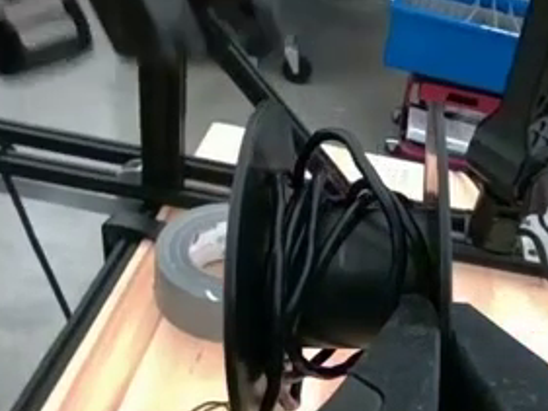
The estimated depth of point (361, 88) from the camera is 2704 mm.
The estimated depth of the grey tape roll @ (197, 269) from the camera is 558 mm.
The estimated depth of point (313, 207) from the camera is 123 mm.
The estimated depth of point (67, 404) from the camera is 504 mm.
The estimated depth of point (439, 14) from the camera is 1952 mm.
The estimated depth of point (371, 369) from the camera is 76 mm.
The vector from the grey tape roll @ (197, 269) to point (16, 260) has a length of 1305 mm.
